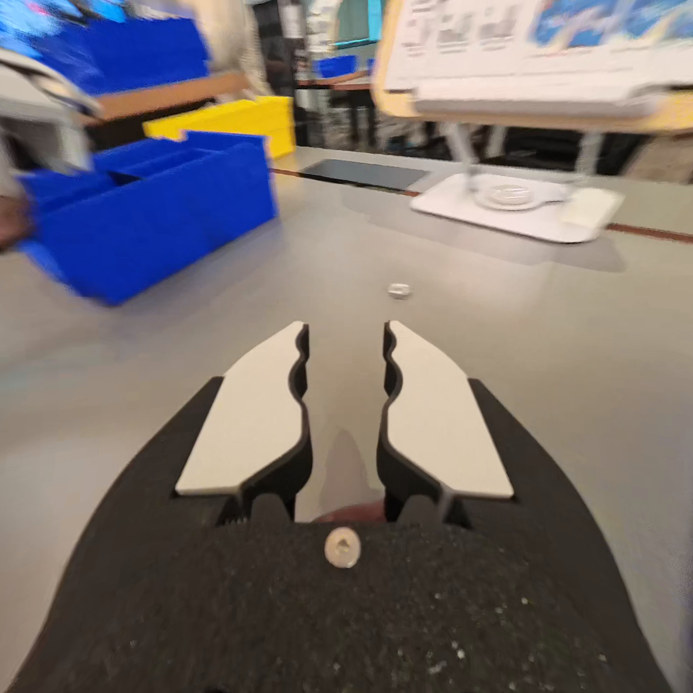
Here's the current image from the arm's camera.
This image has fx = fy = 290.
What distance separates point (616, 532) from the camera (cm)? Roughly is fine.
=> 14
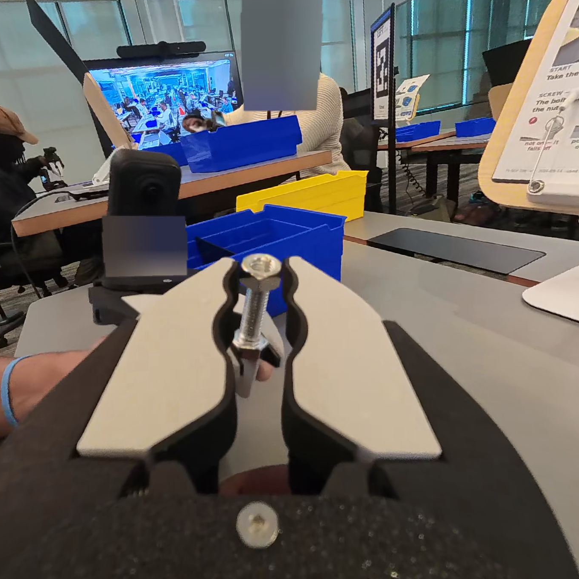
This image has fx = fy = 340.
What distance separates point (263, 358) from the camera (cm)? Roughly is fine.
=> 16
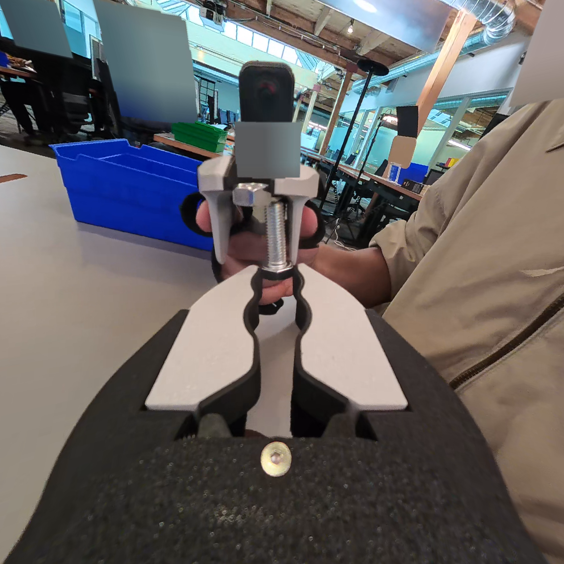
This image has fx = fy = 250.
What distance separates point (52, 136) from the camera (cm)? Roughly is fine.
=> 307
